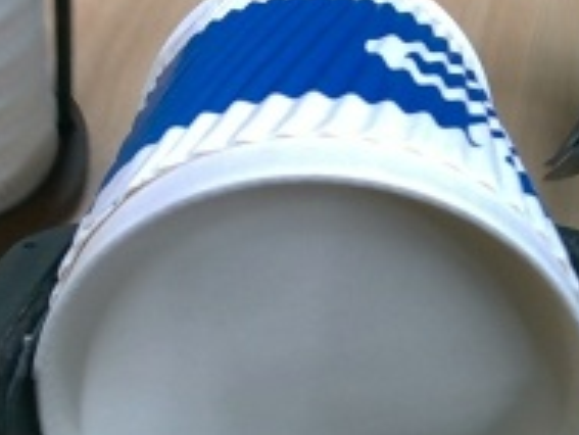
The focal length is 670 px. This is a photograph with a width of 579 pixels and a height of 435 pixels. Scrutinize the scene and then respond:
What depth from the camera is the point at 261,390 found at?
72mm

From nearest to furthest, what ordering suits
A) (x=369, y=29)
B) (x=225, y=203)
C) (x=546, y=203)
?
(x=225, y=203) < (x=369, y=29) < (x=546, y=203)

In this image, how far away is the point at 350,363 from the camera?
7.1cm

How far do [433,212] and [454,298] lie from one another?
0.033 ft

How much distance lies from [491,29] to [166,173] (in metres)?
0.355

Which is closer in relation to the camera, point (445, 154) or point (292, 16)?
point (445, 154)

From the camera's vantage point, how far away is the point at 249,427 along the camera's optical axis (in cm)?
7.3

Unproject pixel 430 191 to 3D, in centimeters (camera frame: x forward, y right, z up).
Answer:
(6.1, 1.2, 0.2)

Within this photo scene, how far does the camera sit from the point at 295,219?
0.064m

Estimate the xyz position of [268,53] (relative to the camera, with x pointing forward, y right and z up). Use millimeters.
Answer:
(78, -3, 19)

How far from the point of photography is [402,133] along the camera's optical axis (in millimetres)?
66

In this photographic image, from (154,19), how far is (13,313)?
27.6 centimetres

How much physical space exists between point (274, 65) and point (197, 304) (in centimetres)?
2.8

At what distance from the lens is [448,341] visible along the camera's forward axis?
0.069 meters

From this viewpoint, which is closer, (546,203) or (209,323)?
(209,323)

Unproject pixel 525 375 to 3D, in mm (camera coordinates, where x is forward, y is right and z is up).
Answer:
(70, 24, -16)

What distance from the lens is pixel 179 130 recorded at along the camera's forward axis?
0.227 ft

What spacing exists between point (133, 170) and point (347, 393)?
0.108ft

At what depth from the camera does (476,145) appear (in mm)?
70

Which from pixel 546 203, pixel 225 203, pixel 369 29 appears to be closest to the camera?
pixel 225 203

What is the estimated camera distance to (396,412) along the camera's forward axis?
73mm

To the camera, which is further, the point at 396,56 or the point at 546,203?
the point at 546,203

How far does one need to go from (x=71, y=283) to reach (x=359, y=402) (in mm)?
33
